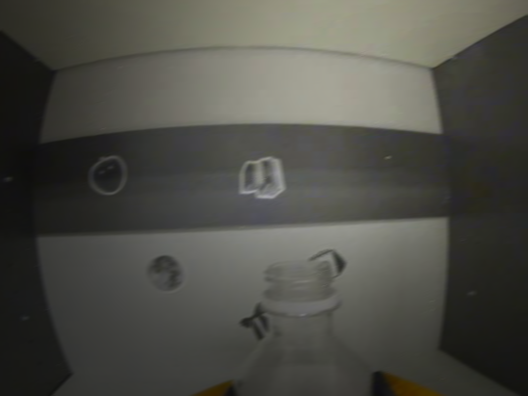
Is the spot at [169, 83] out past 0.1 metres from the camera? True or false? True.
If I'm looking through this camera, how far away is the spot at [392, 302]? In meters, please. 0.327 metres.
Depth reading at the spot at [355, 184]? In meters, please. 0.332 metres.
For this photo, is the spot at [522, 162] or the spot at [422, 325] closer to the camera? The spot at [522, 162].
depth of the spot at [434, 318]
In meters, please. 0.333 metres.
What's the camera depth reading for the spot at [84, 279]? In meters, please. 0.298 metres.
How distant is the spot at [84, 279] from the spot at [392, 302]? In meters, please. 0.366 metres.
